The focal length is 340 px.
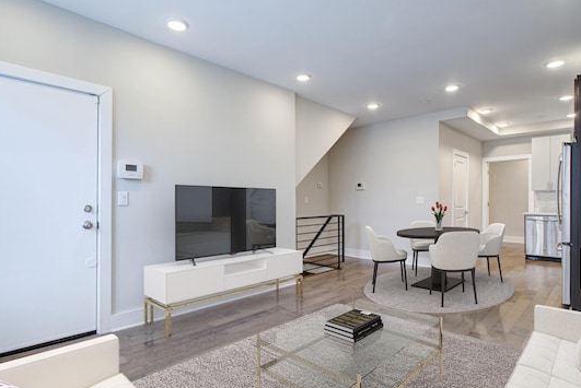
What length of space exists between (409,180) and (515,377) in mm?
5004

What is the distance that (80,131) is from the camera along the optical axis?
300 cm

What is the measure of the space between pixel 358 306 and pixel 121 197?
2.35m

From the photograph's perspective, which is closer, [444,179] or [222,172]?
[222,172]

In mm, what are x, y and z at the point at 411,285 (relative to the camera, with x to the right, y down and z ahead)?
(1634, 1232, 4419)

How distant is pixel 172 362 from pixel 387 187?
16.8ft

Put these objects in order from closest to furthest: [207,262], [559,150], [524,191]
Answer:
[207,262] → [559,150] → [524,191]

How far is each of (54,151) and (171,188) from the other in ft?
3.38

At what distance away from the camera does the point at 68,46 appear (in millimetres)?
2926

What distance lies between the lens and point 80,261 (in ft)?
9.82

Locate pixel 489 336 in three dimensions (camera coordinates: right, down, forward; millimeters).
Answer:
(1725, 1229, 2818)

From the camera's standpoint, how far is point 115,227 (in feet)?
10.4

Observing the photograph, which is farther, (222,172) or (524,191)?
(524,191)

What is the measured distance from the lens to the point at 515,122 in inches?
271

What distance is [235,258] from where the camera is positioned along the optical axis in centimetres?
374

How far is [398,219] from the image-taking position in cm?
639

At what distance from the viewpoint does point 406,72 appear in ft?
13.6

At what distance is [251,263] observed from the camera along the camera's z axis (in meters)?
3.98

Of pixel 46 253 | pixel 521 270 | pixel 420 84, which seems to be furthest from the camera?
pixel 521 270

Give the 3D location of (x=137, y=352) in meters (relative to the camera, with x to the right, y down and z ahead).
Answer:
(-1.21, 1.25, 2.69)

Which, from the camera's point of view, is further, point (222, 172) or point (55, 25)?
point (222, 172)

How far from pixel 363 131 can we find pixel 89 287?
5597 mm

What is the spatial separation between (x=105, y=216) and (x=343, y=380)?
99.4 inches
